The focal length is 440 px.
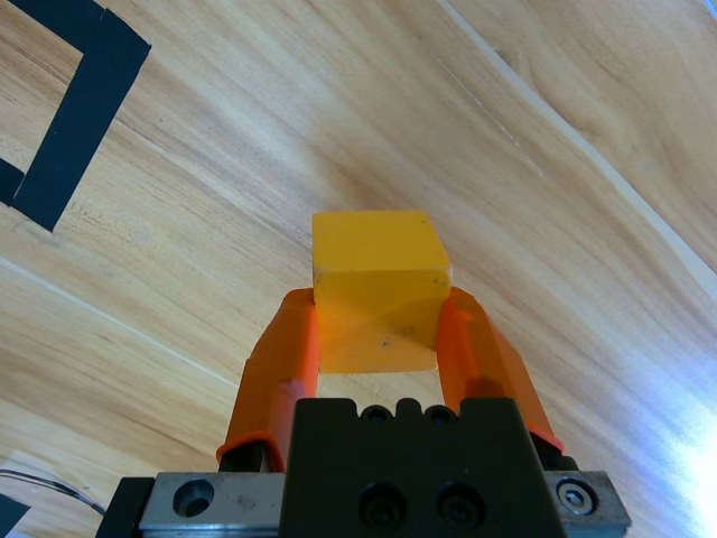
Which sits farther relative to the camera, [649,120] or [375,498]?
[649,120]

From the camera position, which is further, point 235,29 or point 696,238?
point 696,238

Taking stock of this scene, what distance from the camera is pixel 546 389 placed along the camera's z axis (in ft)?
0.895

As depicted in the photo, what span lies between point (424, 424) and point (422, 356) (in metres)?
0.066

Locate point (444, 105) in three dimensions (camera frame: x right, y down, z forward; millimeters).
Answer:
(38, -76, 192)

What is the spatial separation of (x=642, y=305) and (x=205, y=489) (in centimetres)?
25.4

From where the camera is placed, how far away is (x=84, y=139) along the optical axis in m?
0.192

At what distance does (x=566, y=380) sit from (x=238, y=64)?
25.1 cm

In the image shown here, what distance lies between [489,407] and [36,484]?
33.7 centimetres

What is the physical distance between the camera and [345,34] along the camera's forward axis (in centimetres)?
17.8

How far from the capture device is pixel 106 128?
0.190 m

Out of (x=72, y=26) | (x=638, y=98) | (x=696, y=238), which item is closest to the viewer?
(x=72, y=26)

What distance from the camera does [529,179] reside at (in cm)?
21.0

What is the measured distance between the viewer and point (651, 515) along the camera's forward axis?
339 millimetres

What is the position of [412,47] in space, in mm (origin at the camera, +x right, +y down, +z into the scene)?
(23, -96, 181)

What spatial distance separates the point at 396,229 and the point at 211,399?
17.9cm

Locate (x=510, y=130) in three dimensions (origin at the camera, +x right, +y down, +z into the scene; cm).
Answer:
(6.9, -6.7, 19.9)

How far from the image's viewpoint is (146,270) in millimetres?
222

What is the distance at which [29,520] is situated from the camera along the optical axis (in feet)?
1.000

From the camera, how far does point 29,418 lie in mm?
263

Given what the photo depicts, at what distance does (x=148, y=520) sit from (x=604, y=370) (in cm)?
27.0

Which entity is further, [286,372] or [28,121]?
[28,121]

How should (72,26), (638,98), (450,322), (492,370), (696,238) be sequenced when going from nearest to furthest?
(492,370) → (450,322) → (72,26) → (638,98) → (696,238)
